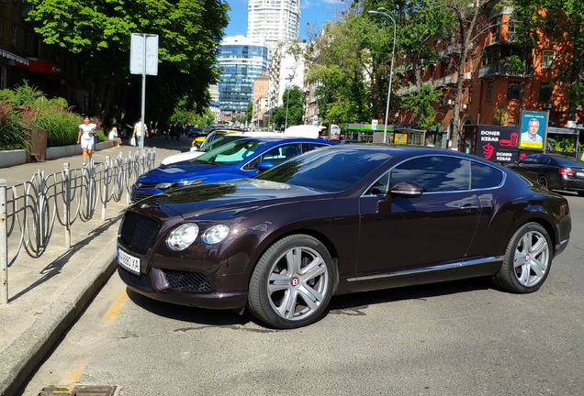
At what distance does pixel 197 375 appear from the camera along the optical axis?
3.74 metres

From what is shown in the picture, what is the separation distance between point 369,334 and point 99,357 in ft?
6.65

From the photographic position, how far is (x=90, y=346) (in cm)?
424

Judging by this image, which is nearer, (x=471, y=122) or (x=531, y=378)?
(x=531, y=378)

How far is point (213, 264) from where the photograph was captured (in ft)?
14.3

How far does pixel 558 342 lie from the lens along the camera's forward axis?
185 inches

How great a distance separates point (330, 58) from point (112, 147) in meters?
26.0

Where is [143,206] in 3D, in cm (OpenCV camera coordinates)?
(-125, 7, 499)

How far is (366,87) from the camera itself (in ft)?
184

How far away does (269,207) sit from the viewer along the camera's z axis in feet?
15.0

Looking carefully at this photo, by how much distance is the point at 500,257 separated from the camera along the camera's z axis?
5.93 metres

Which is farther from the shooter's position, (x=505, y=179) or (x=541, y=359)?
(x=505, y=179)

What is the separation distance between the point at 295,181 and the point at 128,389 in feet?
8.31

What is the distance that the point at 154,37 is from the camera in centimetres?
1254

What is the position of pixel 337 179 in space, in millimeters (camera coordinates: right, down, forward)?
(407, -169, 5297)

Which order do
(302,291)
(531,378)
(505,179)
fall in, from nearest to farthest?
(531,378) → (302,291) → (505,179)

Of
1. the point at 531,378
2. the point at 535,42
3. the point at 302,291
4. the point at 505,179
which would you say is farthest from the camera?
the point at 535,42

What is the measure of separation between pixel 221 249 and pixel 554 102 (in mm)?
47194

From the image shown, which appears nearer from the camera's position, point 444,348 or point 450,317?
point 444,348

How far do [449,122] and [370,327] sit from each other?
1981 inches

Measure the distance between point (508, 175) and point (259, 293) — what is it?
317 cm

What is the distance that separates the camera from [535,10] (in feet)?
135

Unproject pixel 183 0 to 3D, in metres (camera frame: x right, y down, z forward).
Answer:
(-6.03, -10.97, 32.81)
